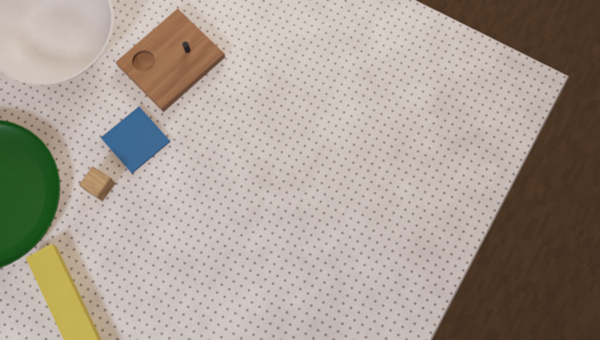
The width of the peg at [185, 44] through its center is 0.8 cm.
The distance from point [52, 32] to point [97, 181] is 21.7 cm.
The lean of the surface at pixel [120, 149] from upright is 90 deg.
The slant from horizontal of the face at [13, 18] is 40 deg.
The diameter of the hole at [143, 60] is 2.8 cm.
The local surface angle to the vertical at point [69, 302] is 90 deg.
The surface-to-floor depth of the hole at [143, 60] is 0.7 cm.
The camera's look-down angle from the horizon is 74 deg.
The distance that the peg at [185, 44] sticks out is 1.8 cm.
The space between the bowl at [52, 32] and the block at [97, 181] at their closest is 10.7 cm.
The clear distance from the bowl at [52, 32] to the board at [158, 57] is 2.0 cm.
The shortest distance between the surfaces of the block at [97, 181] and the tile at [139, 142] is 2.1 cm.
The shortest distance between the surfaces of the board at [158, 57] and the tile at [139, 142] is 1.6 cm.
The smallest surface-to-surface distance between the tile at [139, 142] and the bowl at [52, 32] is 7.1 cm.
